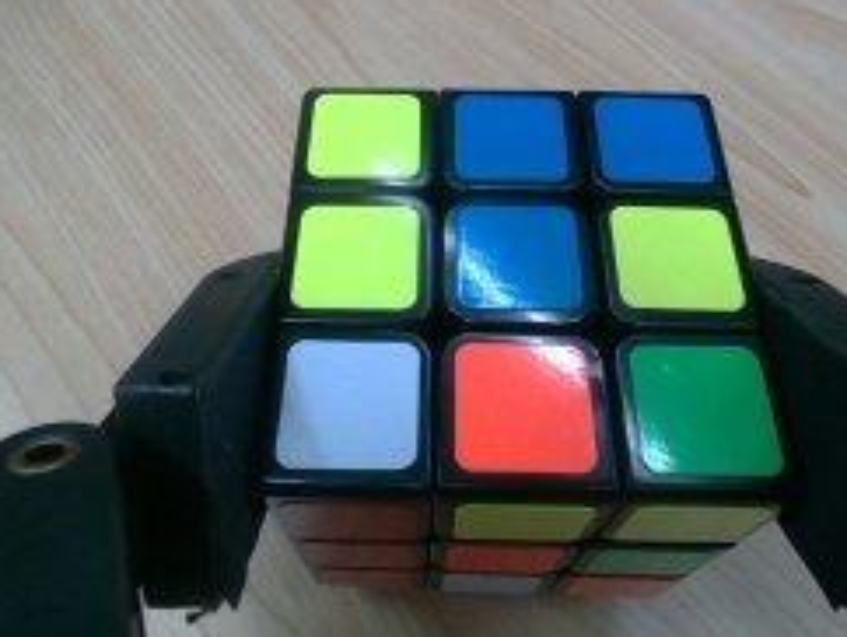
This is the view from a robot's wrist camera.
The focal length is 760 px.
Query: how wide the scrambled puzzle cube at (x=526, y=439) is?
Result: 48 mm
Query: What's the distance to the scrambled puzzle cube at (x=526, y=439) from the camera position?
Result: 70 mm
